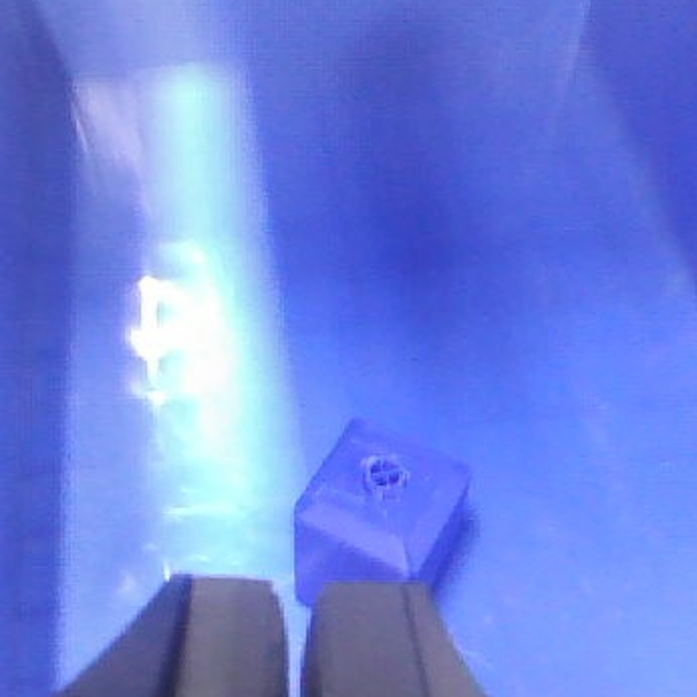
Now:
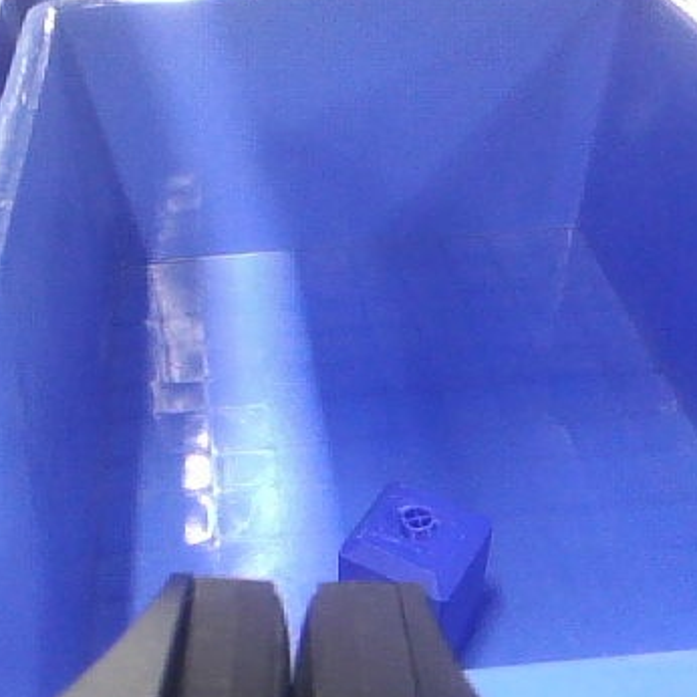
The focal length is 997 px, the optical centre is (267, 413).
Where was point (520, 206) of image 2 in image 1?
[517, 15]
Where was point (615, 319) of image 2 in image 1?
[621, 165]
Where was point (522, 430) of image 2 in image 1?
[508, 314]
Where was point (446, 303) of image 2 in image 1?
[425, 144]
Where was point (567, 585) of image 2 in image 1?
[551, 511]
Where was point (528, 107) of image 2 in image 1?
out of view
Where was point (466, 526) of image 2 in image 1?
[440, 479]
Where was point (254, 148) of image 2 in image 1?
out of view
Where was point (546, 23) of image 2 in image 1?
out of view
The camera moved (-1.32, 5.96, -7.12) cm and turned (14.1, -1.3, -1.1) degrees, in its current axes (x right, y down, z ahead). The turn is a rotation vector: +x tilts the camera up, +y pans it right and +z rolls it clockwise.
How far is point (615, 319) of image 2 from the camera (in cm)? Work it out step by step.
Same point in image 1: (621, 165)
Lens distortion: small
With the camera's turn undone = (621, 165) rotated by (-14.1, 1.3, 1.1) degrees = (638, 421)
Parallax in y = 421 − 319 = 102 px
Pixels from centre = 421 − 413 = 8 px
Depth = (focal length × move down − pixels from centre × move ahead) ÷ parallax = (997 × 5.96 − 8 × (-7.12)) ÷ 102 = (5942.12 − (-56.96)) ÷ 102 = 5999.08 ÷ 102 = 58.8 cm
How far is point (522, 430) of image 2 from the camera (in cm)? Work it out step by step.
Same point in image 1: (508, 314)
Lens distortion: small
With the camera's turn undone = (508, 314) rotated by (-14.1, 1.3, 1.1) degrees = (533, 566)
Parallax in y = 566 − 430 = 136 px
Pixels from centre = 566 − 413 = 153 px
Depth = (focal length × move down − pixels from centre × move ahead) ÷ parallax = (997 × 5.96 − 153 × (-7.12)) ÷ 136 = (5942.12 − (-1089.36)) ÷ 136 = 7031.48 ÷ 136 = 51.7 cm
